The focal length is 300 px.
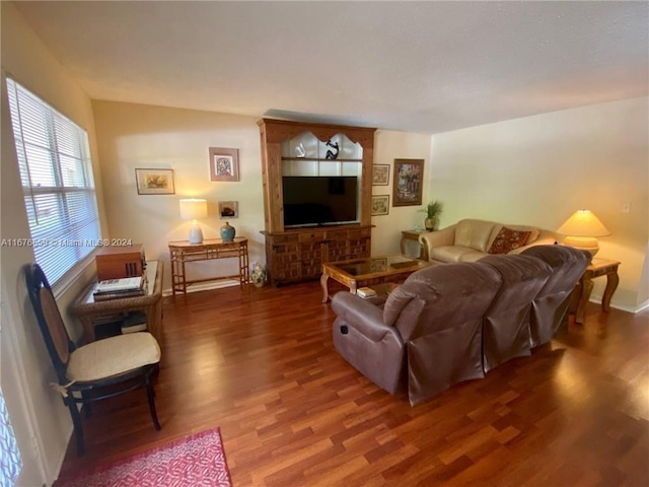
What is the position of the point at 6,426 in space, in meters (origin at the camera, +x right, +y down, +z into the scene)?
(-1.18, 0.68, 1.10)

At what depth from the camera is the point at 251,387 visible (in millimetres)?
2168

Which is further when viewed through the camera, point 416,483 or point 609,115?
point 609,115

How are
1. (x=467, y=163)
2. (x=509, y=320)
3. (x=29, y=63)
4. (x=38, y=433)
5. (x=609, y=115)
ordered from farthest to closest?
(x=467, y=163)
(x=609, y=115)
(x=509, y=320)
(x=29, y=63)
(x=38, y=433)

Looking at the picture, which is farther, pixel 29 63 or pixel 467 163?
pixel 467 163

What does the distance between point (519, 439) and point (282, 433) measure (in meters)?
1.37

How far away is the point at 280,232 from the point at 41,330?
2.85 m

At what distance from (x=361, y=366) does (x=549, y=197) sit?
11.9ft

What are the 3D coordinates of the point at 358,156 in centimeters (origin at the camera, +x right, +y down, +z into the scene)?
(56, -142, 485)

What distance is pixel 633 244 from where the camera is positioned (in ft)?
11.0

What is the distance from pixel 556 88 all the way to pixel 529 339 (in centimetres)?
240

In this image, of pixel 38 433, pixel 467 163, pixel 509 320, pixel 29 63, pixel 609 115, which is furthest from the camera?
pixel 467 163

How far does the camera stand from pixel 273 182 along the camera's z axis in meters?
4.07

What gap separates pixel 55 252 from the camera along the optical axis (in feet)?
6.44

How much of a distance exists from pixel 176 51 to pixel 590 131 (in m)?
4.45

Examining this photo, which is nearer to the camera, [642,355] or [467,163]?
[642,355]

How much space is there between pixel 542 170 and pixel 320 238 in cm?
316

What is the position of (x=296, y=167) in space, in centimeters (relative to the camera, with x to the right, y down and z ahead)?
(-42, -114, 446)

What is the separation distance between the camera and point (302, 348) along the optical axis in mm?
2668

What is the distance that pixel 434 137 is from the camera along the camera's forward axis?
219 inches

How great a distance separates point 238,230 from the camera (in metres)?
4.27

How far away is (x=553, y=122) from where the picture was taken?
384cm

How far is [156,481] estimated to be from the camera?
4.82ft
